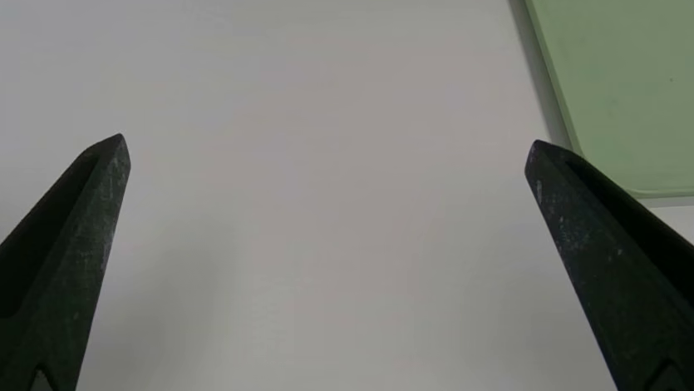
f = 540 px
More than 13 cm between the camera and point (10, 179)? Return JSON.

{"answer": true}

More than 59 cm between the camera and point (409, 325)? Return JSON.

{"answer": false}

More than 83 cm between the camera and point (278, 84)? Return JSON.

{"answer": false}

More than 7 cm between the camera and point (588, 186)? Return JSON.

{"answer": true}

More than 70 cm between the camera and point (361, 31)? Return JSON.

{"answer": false}

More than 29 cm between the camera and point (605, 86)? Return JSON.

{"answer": true}

